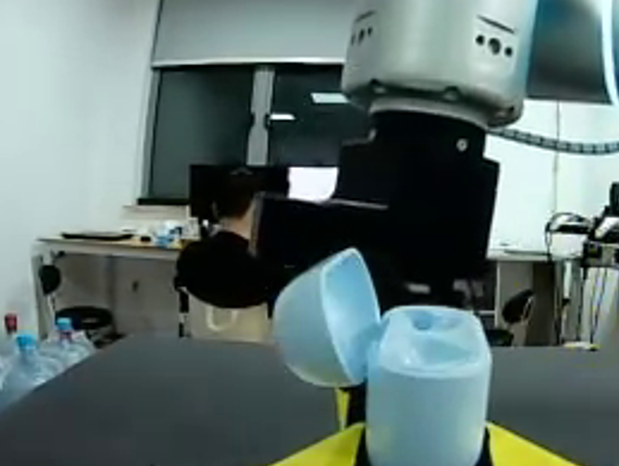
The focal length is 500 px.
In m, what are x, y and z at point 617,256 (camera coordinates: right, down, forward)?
(1.283, 0.100, 1.827)

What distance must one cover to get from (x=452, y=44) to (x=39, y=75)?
2739 mm

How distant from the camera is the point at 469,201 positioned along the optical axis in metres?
0.232

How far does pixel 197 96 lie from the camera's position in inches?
125.16

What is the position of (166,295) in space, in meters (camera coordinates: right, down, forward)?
(-0.845, 0.351, 2.843)

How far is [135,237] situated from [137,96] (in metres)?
1.114

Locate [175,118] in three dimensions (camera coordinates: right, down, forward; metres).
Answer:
(-0.906, -0.743, 3.200)

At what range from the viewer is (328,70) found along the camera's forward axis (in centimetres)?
303.4

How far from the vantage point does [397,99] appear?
0.742 feet

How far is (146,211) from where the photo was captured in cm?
306.1

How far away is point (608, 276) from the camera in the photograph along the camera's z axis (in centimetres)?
212.1

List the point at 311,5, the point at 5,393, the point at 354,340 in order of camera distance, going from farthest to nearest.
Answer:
the point at 311,5 → the point at 5,393 → the point at 354,340

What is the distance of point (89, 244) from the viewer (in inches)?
92.22

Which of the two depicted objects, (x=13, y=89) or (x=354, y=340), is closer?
(x=354, y=340)

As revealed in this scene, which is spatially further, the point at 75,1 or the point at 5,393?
the point at 75,1

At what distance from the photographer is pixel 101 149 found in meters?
3.064

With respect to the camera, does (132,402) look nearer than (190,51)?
Yes

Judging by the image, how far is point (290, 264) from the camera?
0.227 metres

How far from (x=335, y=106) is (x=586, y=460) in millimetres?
2875

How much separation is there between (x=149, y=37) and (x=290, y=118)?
3.807 feet

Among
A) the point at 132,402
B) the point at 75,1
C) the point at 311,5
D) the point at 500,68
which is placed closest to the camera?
the point at 500,68

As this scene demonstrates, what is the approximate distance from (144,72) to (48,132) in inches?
34.02

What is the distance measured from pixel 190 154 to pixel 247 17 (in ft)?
3.092
